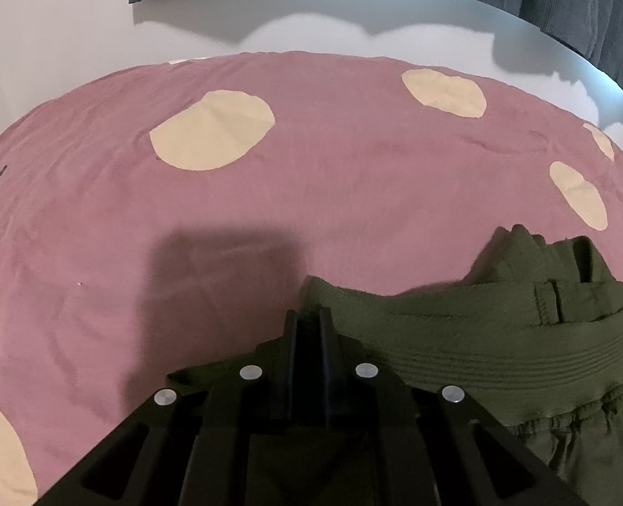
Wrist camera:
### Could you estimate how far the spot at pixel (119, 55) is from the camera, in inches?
Roughly 14.6 inches from the viewpoint.

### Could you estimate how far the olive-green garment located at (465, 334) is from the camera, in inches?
Roughly 4.4 inches from the viewpoint.

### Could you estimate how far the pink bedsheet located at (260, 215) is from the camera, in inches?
Roughly 6.2 inches from the viewpoint.

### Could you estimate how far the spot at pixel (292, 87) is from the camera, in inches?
Roughly 9.2 inches from the viewpoint.

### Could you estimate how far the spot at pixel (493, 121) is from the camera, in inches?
Roughly 9.2 inches from the viewpoint.

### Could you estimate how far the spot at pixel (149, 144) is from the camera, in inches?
Roughly 7.4 inches from the viewpoint.

